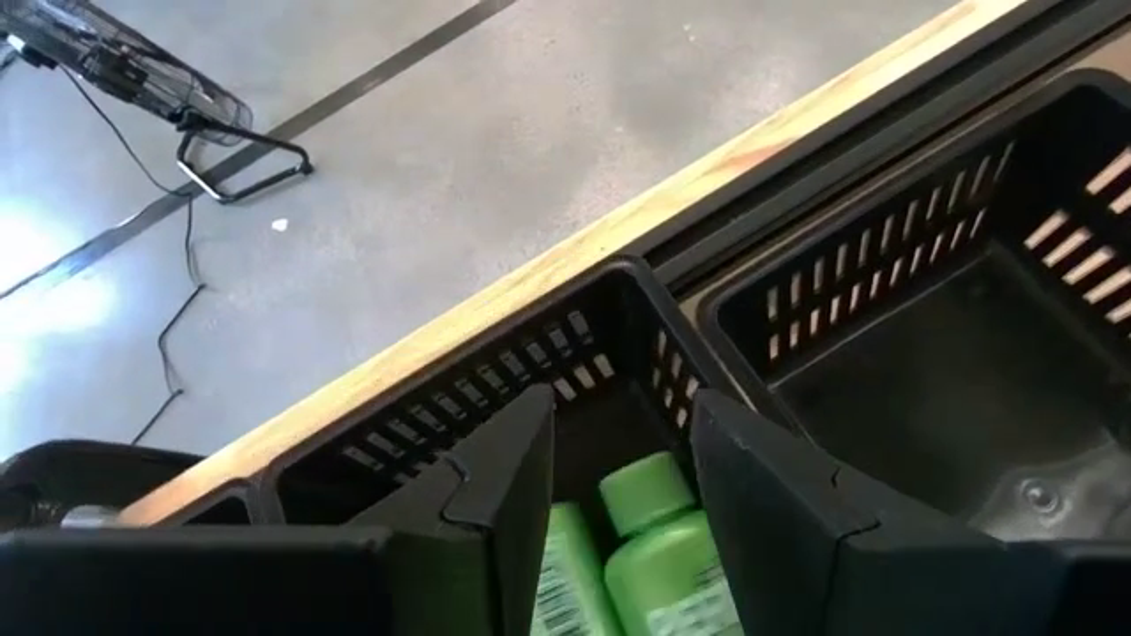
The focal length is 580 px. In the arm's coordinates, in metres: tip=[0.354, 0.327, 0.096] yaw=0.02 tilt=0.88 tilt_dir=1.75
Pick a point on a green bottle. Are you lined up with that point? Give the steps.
Green bottle: pixel (665, 580)
Spot straight below the gripper: (642, 480)
Gap right in the image ≈ 0.004 m
Gap up in the image ≈ -0.023 m
Image right, in the arm's axes = (cos(yaw), sin(yaw)) = (cos(0.02), sin(0.02)) = (1.000, 0.020)
Image up, in the arm's axes = (-sin(yaw), cos(yaw)) = (-0.020, 1.000)
Move = gap right × image right + gap up × image up = 0.004 × (1.000, 0.020) + (-0.023) × (-0.020, 1.000) = (0.004, -0.023) m
New position = tip + move = (0.354, 0.327) + (0.004, -0.023) = (0.358, 0.304) m
Distance to move = √(0.004² + (-0.023)²) = 0.023 m
Lined up (within 0.02 m)? 0.023 ≥ 0.02, so no
